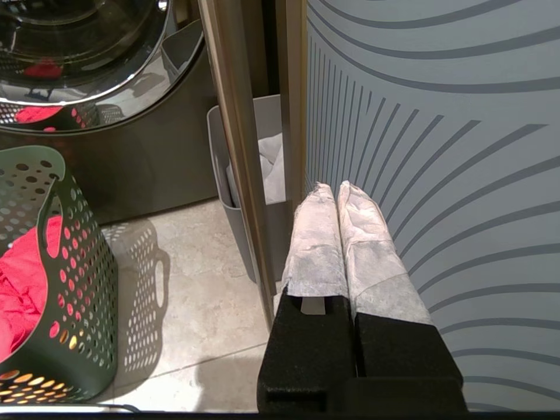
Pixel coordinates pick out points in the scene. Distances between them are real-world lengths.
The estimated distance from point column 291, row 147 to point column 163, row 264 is 62.3 centimeters.
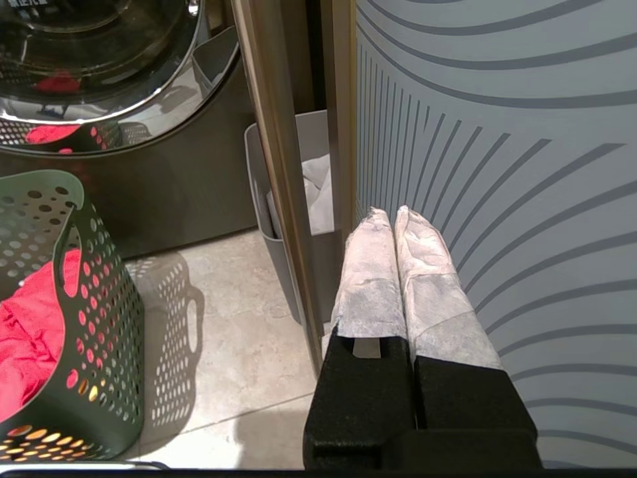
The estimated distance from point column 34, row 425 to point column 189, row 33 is 51.6 centimeters.
